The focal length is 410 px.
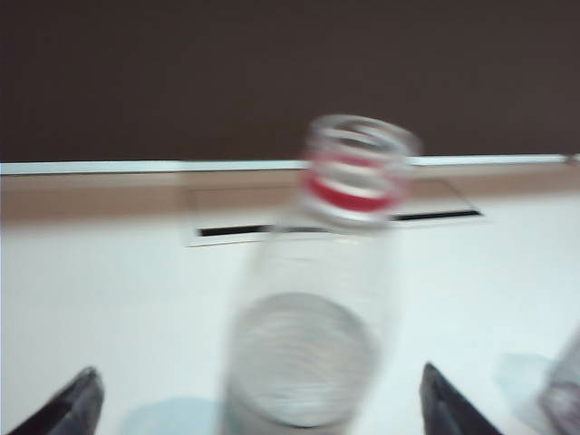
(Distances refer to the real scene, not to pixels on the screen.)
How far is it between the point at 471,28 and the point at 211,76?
0.332 metres

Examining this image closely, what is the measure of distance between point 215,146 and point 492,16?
38.5 centimetres

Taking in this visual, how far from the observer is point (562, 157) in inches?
29.98

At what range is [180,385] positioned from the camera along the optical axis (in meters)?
0.292

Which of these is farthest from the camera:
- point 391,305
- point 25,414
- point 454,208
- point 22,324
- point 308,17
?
point 454,208

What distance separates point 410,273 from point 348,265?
66mm

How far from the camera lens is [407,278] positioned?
42.7 cm

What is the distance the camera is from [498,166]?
715 millimetres

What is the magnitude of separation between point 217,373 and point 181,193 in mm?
255

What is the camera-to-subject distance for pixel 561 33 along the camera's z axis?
56.8cm

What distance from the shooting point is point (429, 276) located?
1.427ft

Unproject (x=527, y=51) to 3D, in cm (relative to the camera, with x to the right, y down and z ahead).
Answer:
(31.8, -23.2, 57.1)

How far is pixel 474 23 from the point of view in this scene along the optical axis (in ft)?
1.702

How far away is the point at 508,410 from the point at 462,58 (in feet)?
1.419

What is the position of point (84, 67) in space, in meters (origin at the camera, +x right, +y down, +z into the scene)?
(-0.216, -0.154, 0.420)

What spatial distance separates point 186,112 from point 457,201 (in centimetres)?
38.4

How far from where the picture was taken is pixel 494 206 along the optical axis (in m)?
0.587

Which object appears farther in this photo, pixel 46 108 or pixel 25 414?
pixel 46 108

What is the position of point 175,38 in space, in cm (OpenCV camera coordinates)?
(-12.7, -18.7, 42.8)

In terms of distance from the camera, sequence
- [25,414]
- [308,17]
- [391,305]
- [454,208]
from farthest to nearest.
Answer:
[454,208] → [308,17] → [391,305] → [25,414]

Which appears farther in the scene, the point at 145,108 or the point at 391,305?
the point at 145,108

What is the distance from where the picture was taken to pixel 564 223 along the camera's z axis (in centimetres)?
57.6

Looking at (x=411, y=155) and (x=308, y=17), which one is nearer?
(x=308, y=17)
